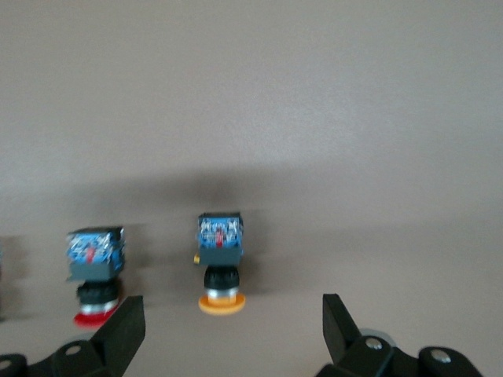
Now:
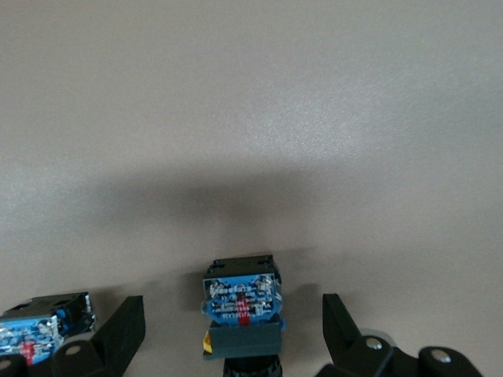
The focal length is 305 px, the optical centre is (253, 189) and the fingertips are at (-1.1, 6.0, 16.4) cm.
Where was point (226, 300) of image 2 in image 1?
[210, 232]
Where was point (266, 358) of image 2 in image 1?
[230, 268]
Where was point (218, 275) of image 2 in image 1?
[206, 216]
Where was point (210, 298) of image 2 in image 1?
[201, 230]
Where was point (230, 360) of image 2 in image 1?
[210, 266]
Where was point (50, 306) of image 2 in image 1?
[103, 229]
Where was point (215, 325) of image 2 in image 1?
[202, 247]
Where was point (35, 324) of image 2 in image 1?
[96, 237]
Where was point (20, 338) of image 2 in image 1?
[87, 244]
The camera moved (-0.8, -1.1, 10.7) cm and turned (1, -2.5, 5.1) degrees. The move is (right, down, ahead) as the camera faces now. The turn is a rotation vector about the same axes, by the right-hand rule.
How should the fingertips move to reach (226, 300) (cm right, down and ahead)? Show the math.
In image 1: (210, 232)
Lens distortion: small
With the camera's turn undone = (210, 232) rotated by (-1, 2.5, -5.1) degrees = (228, 240)
Shift in y = 240 - 300 = -60 px
Pixels from centre = 240 - 189 = 51 px
Depth = (focal length · move down - pixels from centre · move ahead) / shift = (305 · (-1.1) - 51 · 10.7) / (-60) = (-335.5 - 545.7) / (-60) = -881.2 / (-60) = 14.7 cm
Right of the camera = (x - centre x) · depth / focal length = (226 - 253) · 14.7 / 305 = -1.3 cm
Down from the camera = (y - centre y) · depth / focal length = (300 - 189) · 14.7 / 305 = 5.3 cm
Offset = (right, down, depth) - fingertips = (-1.3, 5.3, 14.7) - (-1.1, 6.0, 16.4) = (-0.2, -0.7, -1.7) cm
Would closing now pinch that exact spot? yes
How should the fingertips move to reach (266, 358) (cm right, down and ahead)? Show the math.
In image 1: (230, 268)
Lens distortion: small
With the camera's turn undone = (230, 268) rotated by (-1, 2.5, -5.1) degrees = (251, 275)
Shift in y = 275 - 358 = -83 px
Pixels from centre = 275 - 189 = 86 px
Depth = (focal length · move down - pixels from centre · move ahead) / shift = (305 · (-1.1) - 86 · 10.7) / (-83) = (-335.5 - 920.2) / (-83) = -1255.7 / (-83) = 15.1 cm
Right of the camera = (x - centre x) · depth / focal length = (266 - 253) · 15.1 / 305 = 0.6 cm
Down from the camera = (y - centre y) · depth / focal length = (358 - 189) · 15.1 / 305 = 8.4 cm
Offset = (right, down, depth) - fingertips = (0.6, 8.4, 15.1) - (-1.1, 6.0, 16.4) = (1.7, 2.4, -1.3) cm
Would closing now pinch that exact spot? no
